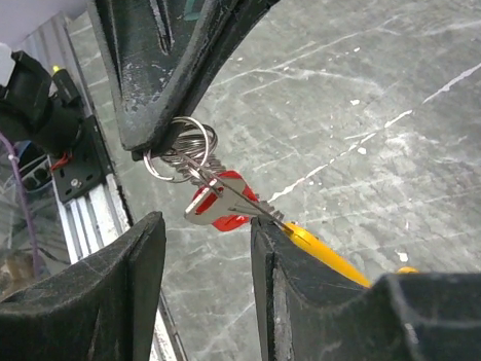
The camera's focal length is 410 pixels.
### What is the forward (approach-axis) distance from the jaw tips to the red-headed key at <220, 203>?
~8 millimeters

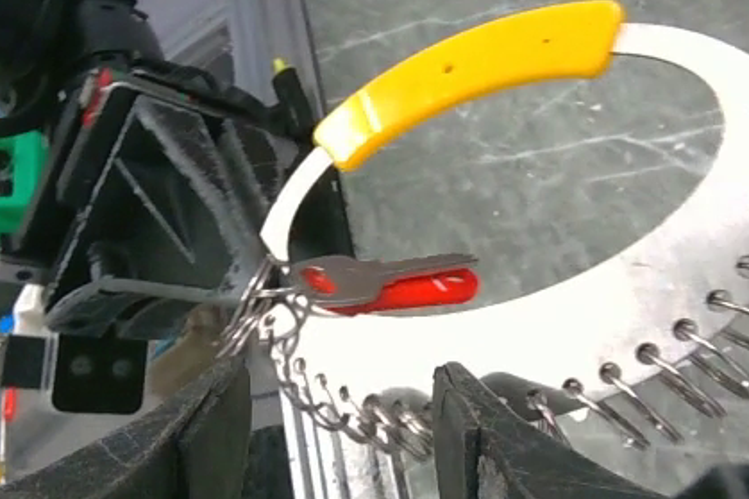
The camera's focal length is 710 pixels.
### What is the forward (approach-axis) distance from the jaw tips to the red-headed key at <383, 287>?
~33 millimeters

